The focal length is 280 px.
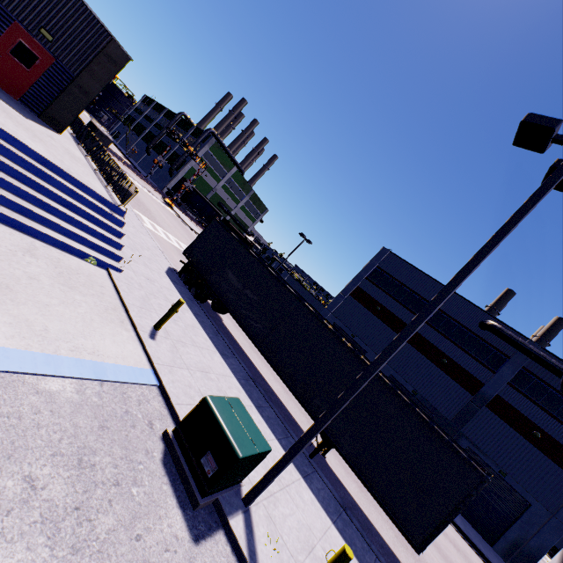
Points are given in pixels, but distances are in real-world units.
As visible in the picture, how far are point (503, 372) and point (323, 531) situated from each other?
1010 inches

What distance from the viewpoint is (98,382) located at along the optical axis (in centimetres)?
543

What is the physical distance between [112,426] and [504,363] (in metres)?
30.7

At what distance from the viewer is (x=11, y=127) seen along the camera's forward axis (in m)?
8.68

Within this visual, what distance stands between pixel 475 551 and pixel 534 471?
8919mm

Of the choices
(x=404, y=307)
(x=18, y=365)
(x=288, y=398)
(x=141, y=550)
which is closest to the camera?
(x=141, y=550)

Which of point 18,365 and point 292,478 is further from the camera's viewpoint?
point 292,478

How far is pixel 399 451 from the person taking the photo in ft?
27.6

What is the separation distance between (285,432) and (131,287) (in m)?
7.26

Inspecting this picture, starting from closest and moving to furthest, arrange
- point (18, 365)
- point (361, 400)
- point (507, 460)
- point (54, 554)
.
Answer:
point (54, 554) < point (18, 365) < point (361, 400) < point (507, 460)

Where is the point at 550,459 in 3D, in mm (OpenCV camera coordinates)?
(20630, 13675, 21609)

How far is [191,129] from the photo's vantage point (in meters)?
60.6

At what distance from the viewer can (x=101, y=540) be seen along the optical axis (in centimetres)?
348

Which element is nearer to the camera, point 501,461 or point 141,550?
point 141,550

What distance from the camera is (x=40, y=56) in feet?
39.4

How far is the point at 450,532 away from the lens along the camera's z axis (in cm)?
1677

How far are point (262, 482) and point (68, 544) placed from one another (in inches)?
129

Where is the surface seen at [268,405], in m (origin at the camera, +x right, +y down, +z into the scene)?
(-0.48, 4.61, 10.49)

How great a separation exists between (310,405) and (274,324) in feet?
11.2

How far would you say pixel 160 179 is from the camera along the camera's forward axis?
58469 mm

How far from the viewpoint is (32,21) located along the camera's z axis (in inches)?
444

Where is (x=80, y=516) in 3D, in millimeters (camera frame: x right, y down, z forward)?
(-2506, 2934, 3510)

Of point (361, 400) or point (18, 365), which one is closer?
point (18, 365)
